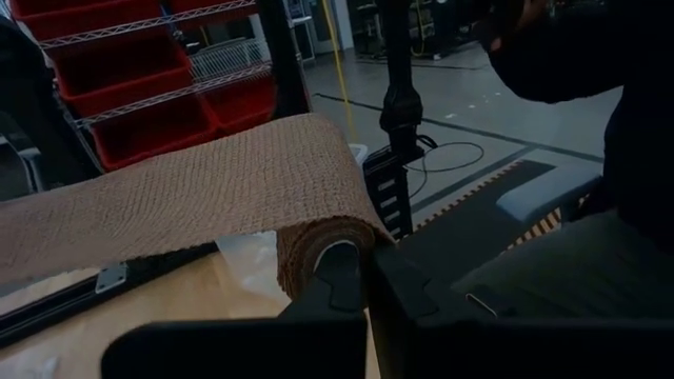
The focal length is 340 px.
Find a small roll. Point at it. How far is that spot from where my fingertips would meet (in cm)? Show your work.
Where the fingertips would meet: pixel (370, 252), depth ≈ 11.0 cm
Small roll: pixel (308, 238), depth ≈ 9.4 cm
Forward = object depth - fingertip depth = 9.4 - 11.0 = -1.6 cm
Right of the fingertips ≈ -1.9 cm
Down from the fingertips ≈ -0.6 cm
Distance = sqrt(forward^2 + right^2 + down^2) = sqrt((-1.6)^2 + (-1.9)^2 + (-0.6)^2) = 2.6 cm
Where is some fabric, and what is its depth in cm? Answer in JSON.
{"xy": [270, 179], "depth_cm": 12.0}
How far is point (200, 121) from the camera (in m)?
1.921
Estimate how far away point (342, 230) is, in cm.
9.6
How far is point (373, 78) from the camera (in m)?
5.125
